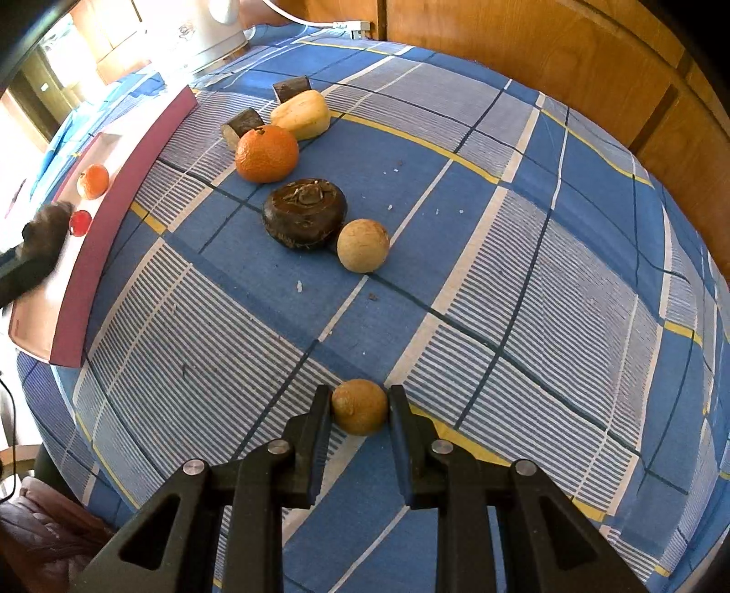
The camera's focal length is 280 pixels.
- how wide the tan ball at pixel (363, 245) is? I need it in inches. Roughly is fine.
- 1 in
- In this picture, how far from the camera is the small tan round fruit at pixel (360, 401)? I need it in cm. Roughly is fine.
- 11 cm
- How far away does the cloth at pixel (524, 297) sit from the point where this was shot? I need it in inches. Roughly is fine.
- 5 in
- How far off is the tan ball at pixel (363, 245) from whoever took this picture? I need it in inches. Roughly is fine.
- 5 in
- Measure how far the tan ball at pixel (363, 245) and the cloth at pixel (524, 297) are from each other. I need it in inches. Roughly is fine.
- 4 in
